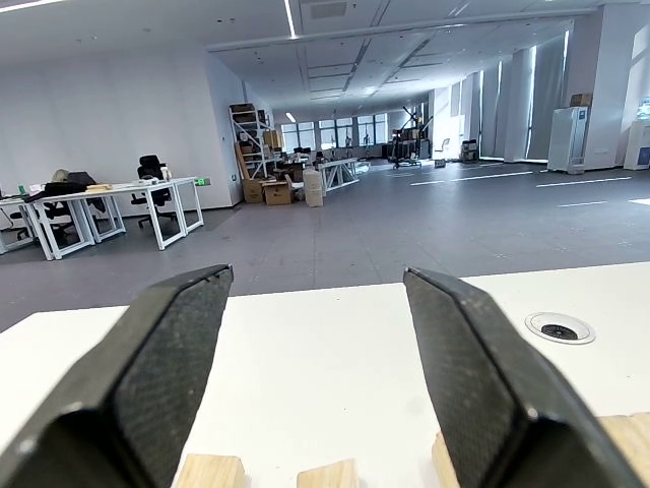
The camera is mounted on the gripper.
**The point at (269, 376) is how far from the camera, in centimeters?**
29 cm from the camera.

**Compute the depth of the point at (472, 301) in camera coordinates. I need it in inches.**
The camera is 3 in from the point at (472, 301).

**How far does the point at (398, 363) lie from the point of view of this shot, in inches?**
I'd say 11 in.

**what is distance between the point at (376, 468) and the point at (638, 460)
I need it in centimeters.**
approx 14 cm

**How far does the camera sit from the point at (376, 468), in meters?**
That's 0.20 m.

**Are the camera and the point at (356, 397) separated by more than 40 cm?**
Nope.

